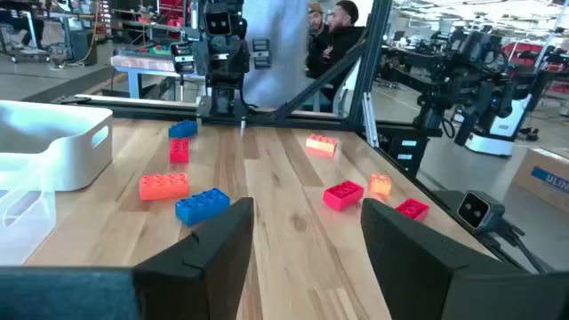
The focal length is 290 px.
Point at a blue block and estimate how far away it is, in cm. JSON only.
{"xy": [184, 129], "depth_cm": 61.3}
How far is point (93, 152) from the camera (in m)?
0.410
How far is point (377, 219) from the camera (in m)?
0.093
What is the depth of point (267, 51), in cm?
56.1
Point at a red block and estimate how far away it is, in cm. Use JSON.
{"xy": [344, 194], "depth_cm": 43.5}
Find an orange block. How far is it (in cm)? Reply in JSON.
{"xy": [158, 187], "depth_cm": 39.7}
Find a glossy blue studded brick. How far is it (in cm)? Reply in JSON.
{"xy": [204, 204], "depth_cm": 37.0}
